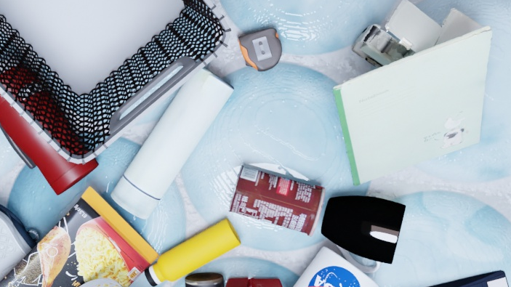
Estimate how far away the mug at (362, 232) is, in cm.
92.3
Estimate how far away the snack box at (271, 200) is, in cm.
93.4
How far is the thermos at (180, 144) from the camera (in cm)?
95.4
